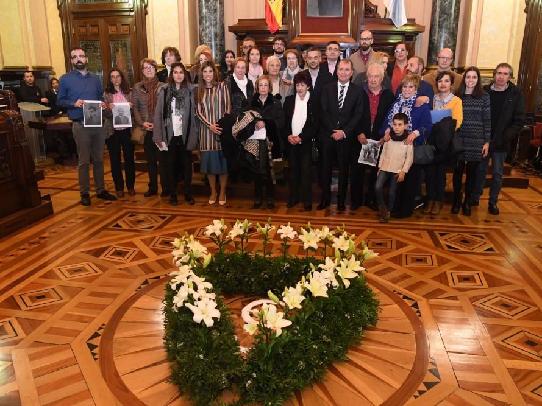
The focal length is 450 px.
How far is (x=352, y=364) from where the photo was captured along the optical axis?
241cm

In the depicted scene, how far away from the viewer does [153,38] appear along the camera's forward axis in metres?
8.96

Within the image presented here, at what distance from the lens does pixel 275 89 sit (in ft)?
16.4

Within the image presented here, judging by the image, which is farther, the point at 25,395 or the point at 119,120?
the point at 119,120

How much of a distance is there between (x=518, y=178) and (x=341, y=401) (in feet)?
17.7

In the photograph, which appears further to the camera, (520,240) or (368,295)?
(520,240)

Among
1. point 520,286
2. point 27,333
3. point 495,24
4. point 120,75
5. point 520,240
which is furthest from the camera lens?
point 495,24

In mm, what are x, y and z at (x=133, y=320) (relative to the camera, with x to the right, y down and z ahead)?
(-858, 736, 2833)

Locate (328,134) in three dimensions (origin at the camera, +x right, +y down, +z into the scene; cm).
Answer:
(61, -74, 483)

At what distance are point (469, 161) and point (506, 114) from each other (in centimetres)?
60

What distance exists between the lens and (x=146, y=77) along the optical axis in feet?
17.1

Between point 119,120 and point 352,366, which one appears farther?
point 119,120

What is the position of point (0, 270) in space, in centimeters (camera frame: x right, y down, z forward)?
(-217, 54, 364)

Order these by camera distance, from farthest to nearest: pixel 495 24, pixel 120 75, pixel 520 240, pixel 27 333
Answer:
pixel 495 24 > pixel 120 75 > pixel 520 240 > pixel 27 333

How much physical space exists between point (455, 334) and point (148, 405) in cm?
180

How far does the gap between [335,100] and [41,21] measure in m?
7.61

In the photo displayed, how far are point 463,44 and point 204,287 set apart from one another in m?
7.76

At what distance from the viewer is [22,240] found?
4294 millimetres

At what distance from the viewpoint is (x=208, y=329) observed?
2.26m

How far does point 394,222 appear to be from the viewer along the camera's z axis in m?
4.80

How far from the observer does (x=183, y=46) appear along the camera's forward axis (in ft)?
28.4

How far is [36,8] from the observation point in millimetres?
9229

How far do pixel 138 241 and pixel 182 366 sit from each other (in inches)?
88.2
